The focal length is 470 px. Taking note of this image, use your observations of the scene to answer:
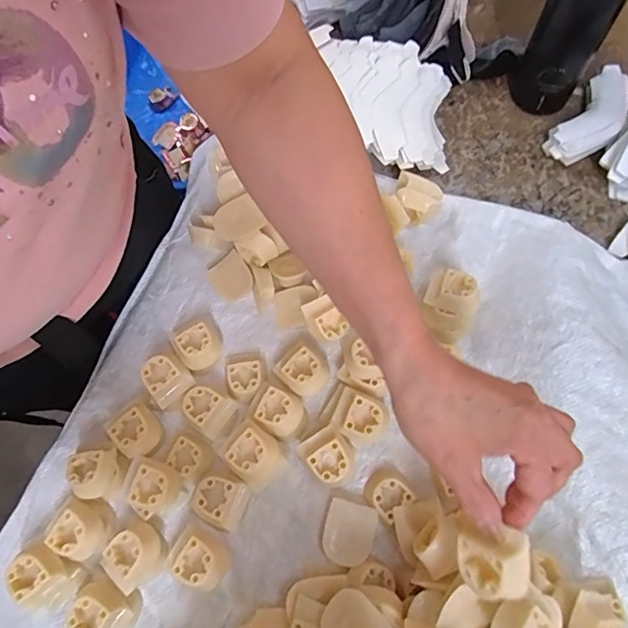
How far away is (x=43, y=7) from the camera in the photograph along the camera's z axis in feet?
0.614

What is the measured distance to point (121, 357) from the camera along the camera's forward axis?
18.04 inches

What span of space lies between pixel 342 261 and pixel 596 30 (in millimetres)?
395

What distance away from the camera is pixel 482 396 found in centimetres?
24.3

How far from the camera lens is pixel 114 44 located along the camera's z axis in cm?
24.3

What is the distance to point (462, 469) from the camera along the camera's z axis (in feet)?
0.814

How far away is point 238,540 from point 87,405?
19.2 centimetres

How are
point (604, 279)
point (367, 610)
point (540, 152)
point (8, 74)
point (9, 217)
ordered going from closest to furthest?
point (8, 74) < point (9, 217) < point (367, 610) < point (604, 279) < point (540, 152)

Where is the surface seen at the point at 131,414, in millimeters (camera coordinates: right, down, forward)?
(-159, 88, 410)

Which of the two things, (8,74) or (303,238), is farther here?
(303,238)

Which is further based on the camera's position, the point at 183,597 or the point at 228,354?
the point at 228,354

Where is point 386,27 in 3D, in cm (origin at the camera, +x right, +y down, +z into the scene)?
(7.8, -30.6, 50.2)

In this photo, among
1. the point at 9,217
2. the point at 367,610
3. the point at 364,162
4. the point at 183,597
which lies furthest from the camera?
the point at 183,597

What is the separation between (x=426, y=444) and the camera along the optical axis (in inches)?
9.89

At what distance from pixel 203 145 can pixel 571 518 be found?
52.2cm

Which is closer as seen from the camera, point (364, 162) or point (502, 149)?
point (364, 162)

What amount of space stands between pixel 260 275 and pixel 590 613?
360 millimetres

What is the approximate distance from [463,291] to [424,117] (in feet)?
0.689

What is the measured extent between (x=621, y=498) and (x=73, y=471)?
45.0cm

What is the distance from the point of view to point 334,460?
1.293 ft

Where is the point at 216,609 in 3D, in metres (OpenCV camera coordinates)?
(-0.079, 0.238, 0.379)

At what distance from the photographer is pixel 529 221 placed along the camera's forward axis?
0.450 metres

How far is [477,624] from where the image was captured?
317 mm
